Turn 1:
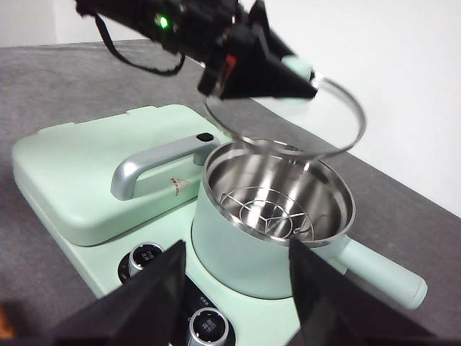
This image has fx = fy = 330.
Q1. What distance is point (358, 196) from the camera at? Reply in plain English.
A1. The camera sees point (358, 196) at a depth of 58.1 cm.

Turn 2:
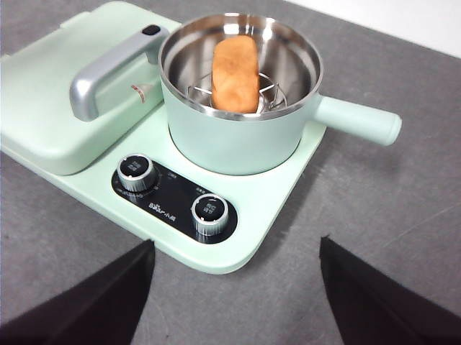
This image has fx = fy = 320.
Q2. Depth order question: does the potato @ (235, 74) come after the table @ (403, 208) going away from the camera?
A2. nope

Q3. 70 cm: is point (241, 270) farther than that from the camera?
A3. nope

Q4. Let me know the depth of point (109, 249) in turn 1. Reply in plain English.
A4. From the lens, point (109, 249) in turn 1 is about 32.6 cm away.

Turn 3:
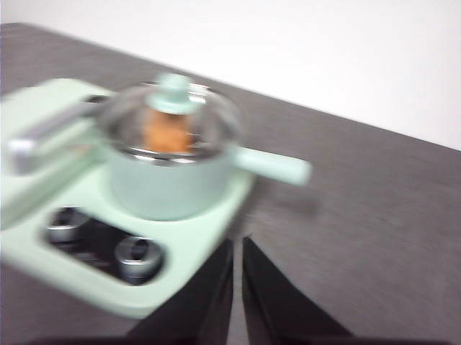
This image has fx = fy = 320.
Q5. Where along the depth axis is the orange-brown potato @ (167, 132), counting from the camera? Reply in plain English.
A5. From the lens, the orange-brown potato @ (167, 132) is about 34.9 cm away.

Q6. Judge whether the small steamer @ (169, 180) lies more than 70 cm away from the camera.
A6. nope

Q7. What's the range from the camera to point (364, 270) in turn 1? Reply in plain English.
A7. The picture puts point (364, 270) in turn 1 at a depth of 30.3 cm.

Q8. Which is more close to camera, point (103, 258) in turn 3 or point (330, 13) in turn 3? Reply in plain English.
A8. Comparing how far point (103, 258) in turn 3 and point (330, 13) in turn 3 are from the camera, the nearer is point (103, 258) in turn 3.

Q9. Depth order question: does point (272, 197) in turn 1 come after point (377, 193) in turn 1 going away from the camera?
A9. nope

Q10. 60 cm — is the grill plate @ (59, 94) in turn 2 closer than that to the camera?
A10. yep

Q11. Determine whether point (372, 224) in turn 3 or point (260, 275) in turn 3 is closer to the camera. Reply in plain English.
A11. Comparing how far point (372, 224) in turn 3 and point (260, 275) in turn 3 are from the camera, the nearer is point (260, 275) in turn 3.

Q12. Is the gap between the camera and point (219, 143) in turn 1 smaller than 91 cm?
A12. yep

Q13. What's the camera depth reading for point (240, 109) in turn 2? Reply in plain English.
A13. Point (240, 109) in turn 2 has a depth from the camera of 31.3 cm.

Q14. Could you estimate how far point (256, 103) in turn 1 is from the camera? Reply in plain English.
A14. Point (256, 103) in turn 1 has a depth from the camera of 80.0 cm.

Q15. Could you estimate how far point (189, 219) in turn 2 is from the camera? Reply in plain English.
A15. Point (189, 219) in turn 2 has a depth from the camera of 29.8 cm.

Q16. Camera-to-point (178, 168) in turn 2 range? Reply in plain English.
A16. The camera sees point (178, 168) in turn 2 at a depth of 33.6 cm.

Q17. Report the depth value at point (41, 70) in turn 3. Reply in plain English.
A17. The picture puts point (41, 70) in turn 3 at a depth of 69.1 cm.

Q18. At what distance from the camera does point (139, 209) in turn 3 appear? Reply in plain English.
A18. Measured from the camera, point (139, 209) in turn 3 is 34.8 cm away.

